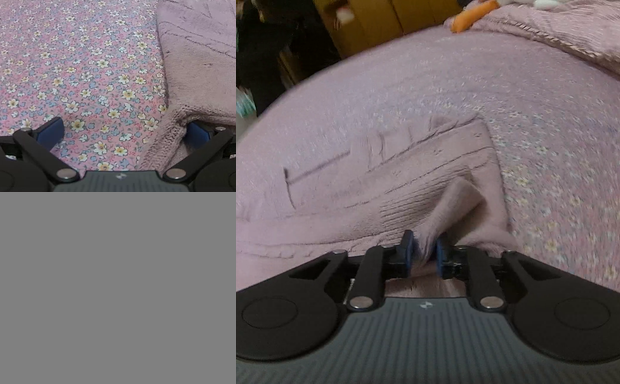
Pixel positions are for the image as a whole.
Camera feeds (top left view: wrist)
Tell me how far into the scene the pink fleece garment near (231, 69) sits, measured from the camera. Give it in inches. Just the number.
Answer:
6.2
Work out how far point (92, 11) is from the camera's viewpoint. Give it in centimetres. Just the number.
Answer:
23.6
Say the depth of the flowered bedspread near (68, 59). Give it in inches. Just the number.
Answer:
7.3
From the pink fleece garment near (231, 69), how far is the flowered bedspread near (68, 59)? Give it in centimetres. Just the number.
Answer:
16.6
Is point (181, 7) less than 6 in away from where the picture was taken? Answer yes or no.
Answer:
no
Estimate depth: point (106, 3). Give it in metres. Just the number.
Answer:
0.248
